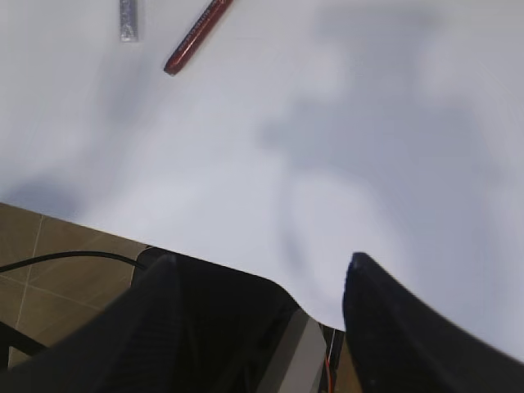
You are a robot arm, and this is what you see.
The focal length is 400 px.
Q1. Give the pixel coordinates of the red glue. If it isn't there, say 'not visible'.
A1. (196, 32)

